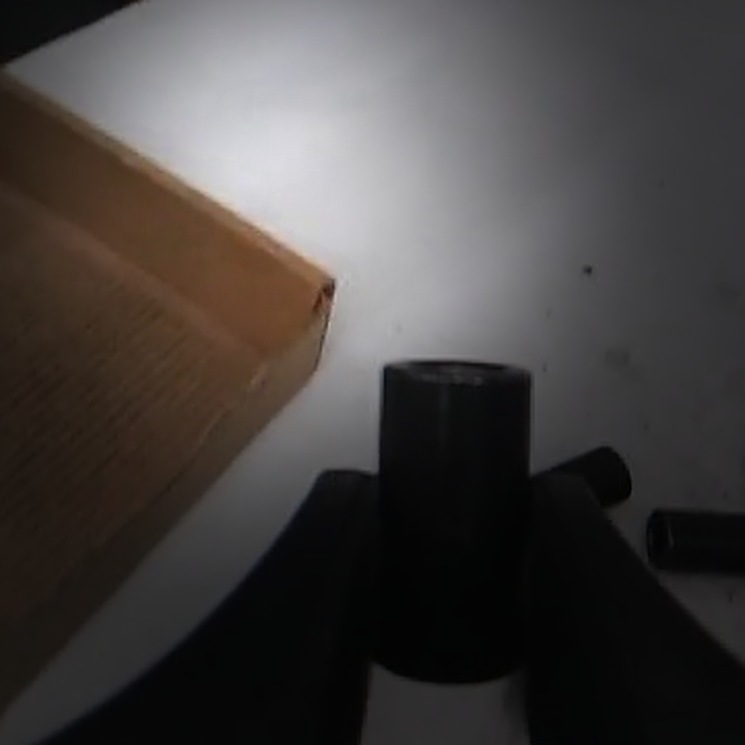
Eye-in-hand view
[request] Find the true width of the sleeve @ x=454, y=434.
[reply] 1.5 centimetres
